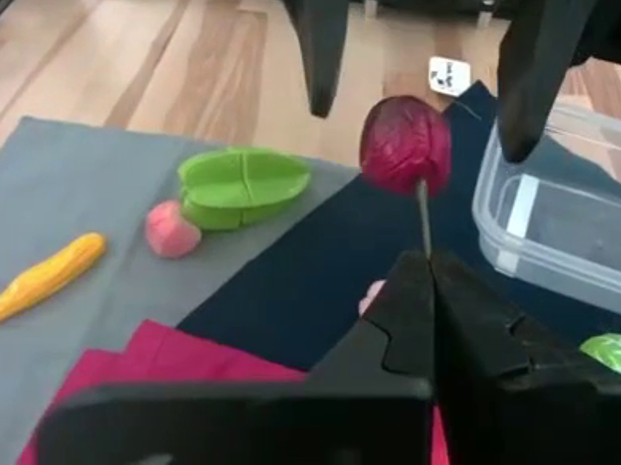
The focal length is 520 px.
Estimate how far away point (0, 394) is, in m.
0.235
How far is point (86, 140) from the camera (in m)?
0.339
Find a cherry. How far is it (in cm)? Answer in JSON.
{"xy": [407, 145], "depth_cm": 11.0}
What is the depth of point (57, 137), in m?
0.338
